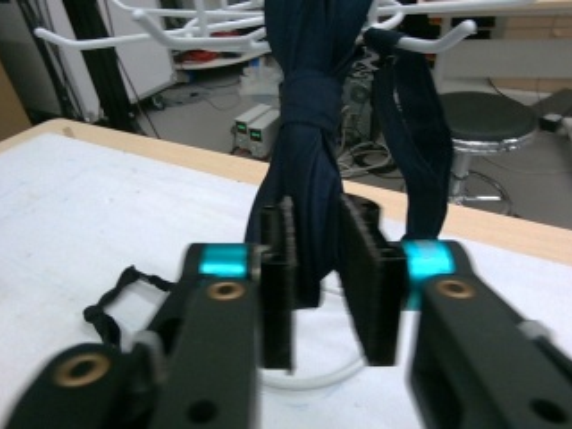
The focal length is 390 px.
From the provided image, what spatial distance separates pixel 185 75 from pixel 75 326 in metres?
2.787

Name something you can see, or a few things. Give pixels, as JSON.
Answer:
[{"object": "navy bow tie", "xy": [308, 115]}]

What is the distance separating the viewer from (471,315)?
0.205 feet

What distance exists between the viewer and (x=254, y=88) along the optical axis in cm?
259.6

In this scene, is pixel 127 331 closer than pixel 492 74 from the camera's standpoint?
Yes

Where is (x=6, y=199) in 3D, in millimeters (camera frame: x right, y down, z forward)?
(-344, -19, 466)

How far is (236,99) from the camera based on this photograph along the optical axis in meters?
2.554

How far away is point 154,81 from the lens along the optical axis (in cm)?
241.7

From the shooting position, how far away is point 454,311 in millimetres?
64

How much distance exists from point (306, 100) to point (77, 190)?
1.484ft

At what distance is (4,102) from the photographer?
1.738 m

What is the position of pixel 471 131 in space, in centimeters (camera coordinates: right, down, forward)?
(45.9, -20.6, 97.3)

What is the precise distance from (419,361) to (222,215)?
1.123 ft

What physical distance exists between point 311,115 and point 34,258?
14.92 inches

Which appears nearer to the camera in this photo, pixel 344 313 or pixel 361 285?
pixel 361 285

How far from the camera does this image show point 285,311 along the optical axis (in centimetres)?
8.0

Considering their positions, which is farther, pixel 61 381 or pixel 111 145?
pixel 111 145

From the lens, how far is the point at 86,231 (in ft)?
1.310
